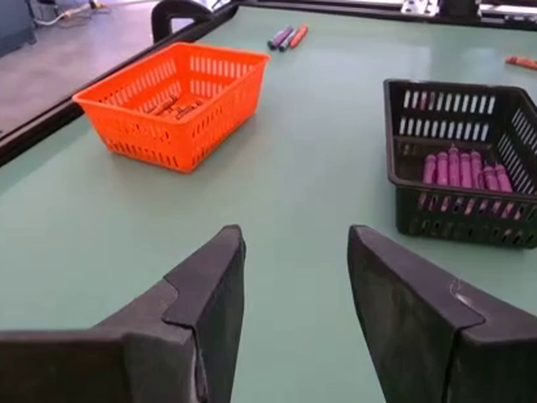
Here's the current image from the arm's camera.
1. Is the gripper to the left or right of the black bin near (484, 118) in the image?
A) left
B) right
A)
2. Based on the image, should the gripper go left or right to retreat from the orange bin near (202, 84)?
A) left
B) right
B)
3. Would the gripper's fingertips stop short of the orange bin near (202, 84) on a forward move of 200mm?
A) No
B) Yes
B)
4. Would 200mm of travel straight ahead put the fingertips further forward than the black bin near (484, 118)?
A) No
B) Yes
A)
